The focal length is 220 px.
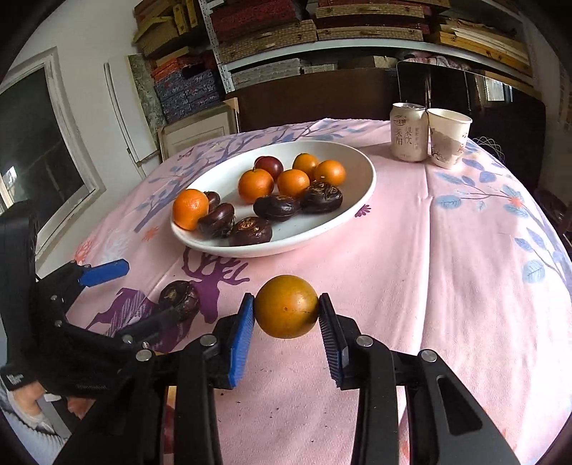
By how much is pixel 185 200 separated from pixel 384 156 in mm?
303

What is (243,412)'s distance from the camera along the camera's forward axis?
11.1 centimetres

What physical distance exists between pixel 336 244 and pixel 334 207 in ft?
0.134

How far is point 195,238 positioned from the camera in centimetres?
22.1

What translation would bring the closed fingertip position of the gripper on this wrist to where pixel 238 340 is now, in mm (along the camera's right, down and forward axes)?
(-20, 0, -52)

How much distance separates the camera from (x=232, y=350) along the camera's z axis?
0.072 m

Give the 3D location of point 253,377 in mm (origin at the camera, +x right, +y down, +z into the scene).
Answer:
(-23, 91, 130)

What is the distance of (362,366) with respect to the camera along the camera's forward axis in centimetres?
6.5

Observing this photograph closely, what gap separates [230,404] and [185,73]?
169.8cm

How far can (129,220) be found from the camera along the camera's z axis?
356 millimetres

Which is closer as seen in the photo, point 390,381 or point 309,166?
point 390,381

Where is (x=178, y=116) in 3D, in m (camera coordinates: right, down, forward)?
(-0.783, -0.909, 1.242)

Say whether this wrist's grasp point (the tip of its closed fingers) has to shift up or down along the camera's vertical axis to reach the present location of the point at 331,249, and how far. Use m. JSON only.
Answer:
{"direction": "up", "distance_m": 0.031}

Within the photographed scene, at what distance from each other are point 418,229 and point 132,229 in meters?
0.434

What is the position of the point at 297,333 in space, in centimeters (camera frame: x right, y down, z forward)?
(0.5, 4.7, 10.8)

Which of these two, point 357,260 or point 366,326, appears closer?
point 366,326

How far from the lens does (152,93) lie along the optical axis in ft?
3.573

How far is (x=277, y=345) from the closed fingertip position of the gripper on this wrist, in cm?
4.0

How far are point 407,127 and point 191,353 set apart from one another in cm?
35.4

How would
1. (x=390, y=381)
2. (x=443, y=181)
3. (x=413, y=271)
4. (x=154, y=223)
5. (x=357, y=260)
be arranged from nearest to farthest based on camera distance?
(x=390, y=381) → (x=413, y=271) → (x=357, y=260) → (x=443, y=181) → (x=154, y=223)

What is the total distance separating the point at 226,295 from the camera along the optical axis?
0.187m

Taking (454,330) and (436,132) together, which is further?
(436,132)

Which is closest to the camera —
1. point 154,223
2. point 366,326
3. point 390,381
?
point 390,381

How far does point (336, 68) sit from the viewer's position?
2.836 feet

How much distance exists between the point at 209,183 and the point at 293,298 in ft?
0.903

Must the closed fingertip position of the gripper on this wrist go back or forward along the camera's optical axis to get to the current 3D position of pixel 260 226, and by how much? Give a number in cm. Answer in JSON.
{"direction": "forward", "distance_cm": 6.8}

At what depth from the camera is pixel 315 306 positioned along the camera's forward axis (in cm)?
11.1
